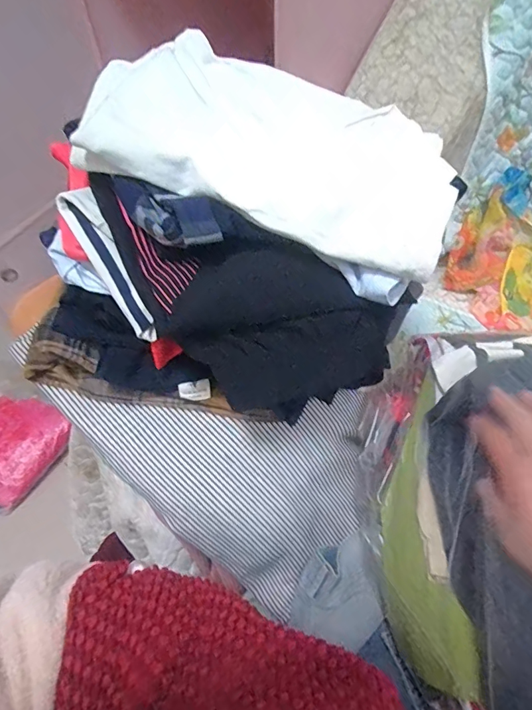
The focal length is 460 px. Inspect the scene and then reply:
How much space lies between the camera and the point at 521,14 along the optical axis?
572mm

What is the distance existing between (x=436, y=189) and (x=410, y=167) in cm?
3.2

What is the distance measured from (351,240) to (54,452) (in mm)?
975

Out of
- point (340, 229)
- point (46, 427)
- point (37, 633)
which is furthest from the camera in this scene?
point (46, 427)

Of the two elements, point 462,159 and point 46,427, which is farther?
point 46,427

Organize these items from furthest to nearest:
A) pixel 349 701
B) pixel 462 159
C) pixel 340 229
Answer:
pixel 462 159, pixel 340 229, pixel 349 701

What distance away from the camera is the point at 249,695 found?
0.549ft

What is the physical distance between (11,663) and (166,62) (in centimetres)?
40.3

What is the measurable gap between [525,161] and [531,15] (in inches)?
7.21

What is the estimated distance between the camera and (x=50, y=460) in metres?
1.059

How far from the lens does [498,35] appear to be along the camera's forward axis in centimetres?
58.5

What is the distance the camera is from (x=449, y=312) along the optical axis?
2.311ft

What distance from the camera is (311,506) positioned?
1.430 feet

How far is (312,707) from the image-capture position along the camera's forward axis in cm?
16.1

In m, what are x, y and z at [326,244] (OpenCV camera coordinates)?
(0.042, -0.076, 0.315)

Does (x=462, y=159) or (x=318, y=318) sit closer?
(x=318, y=318)

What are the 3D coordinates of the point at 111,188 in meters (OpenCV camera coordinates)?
(-0.118, -0.127, 0.351)

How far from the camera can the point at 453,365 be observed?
43.0 centimetres

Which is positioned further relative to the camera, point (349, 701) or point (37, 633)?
point (37, 633)

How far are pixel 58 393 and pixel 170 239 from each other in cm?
20.3

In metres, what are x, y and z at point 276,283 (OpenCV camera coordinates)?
(0.008, -0.051, 0.327)

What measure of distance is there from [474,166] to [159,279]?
0.557m

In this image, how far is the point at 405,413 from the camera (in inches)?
18.11
